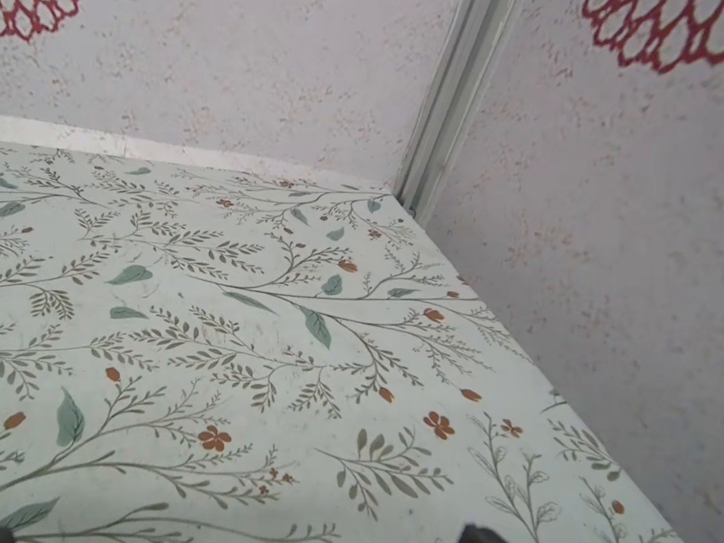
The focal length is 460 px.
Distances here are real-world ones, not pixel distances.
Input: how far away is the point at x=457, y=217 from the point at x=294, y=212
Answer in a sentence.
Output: The segment joining the point at x=294, y=212 and the point at x=457, y=217 has a length of 0.202 m.
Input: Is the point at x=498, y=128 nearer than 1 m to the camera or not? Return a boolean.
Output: true
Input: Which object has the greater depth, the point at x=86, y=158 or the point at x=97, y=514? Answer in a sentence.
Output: Out of the point at x=86, y=158 and the point at x=97, y=514, the one further from the camera is the point at x=86, y=158.
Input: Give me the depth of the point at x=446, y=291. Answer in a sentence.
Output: The camera is separated from the point at x=446, y=291 by 0.404 m.
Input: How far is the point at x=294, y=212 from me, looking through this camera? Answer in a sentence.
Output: The z-distance from the camera to the point at x=294, y=212 is 0.437 m.
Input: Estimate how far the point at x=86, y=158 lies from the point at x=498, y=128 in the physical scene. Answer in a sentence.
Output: The point at x=86, y=158 lies at a distance from the point at x=498, y=128 of about 0.407 m.
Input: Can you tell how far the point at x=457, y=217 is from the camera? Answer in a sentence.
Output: The distance from the camera to the point at x=457, y=217 is 0.556 m.
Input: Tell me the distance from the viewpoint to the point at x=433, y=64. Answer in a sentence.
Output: The point at x=433, y=64 sits 0.550 m from the camera.
